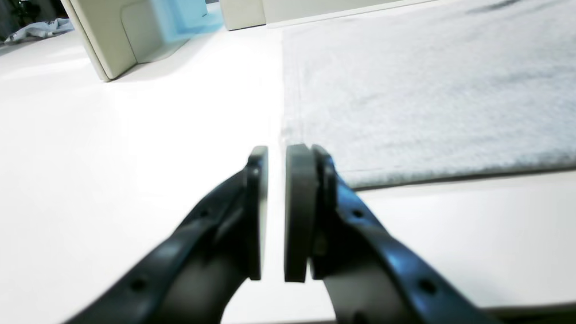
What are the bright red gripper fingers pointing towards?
The gripper fingers are black, not red; they point towards the cloth.
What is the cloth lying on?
A white surface
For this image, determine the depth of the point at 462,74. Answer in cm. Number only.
34.0
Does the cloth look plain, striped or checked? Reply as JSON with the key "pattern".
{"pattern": "plain"}
